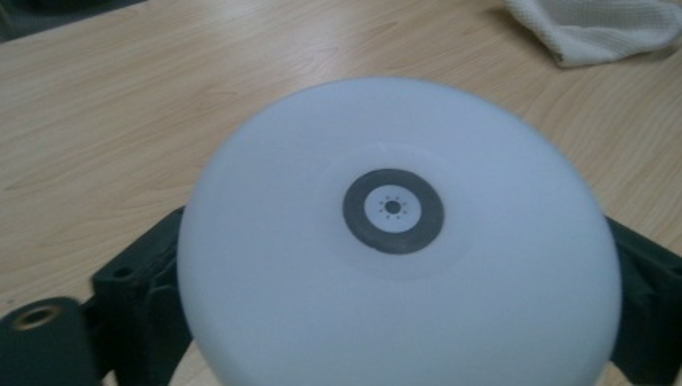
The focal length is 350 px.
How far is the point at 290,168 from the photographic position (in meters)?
0.07

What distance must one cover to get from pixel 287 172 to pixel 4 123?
0.966 feet

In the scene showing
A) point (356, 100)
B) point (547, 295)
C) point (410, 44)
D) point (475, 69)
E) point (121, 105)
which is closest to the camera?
point (547, 295)

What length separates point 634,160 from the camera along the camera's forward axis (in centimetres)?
23.4

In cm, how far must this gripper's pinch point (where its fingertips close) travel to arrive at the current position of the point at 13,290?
19.4

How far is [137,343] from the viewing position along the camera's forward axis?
0.214 feet

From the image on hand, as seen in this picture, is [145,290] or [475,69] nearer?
[145,290]

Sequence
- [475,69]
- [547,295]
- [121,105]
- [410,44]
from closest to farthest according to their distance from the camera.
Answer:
[547,295] < [121,105] < [475,69] < [410,44]

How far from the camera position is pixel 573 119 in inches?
10.08

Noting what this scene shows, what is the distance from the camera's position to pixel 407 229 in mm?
64

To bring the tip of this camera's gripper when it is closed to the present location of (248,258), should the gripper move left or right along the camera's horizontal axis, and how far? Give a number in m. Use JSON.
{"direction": "left", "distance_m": 0.026}

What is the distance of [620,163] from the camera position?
0.23 metres

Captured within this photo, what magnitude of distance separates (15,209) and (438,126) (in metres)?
0.25

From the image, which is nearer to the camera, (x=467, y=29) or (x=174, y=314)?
(x=174, y=314)

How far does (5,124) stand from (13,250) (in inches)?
4.49

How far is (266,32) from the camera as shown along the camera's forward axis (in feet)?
1.05

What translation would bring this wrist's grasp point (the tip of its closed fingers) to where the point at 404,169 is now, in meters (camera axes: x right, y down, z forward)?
(0.003, -0.012, -0.042)

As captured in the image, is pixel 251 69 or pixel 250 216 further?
pixel 251 69

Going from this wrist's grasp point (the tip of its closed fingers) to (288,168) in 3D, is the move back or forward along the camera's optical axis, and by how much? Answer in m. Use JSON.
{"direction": "back", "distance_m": 0.042}

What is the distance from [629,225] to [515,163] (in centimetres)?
18.9

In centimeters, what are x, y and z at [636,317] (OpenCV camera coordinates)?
(5.8, 2.4, 6.8)

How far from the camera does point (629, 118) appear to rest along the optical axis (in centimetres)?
25.7

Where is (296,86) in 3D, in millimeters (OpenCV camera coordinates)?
(-35, -85, 275)

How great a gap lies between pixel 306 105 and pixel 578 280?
0.213 ft

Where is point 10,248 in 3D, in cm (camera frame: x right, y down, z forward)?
(-18.3, 3.1, 19.2)

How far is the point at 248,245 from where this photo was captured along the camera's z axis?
0.205 ft

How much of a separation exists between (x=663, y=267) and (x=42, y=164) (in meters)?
0.30
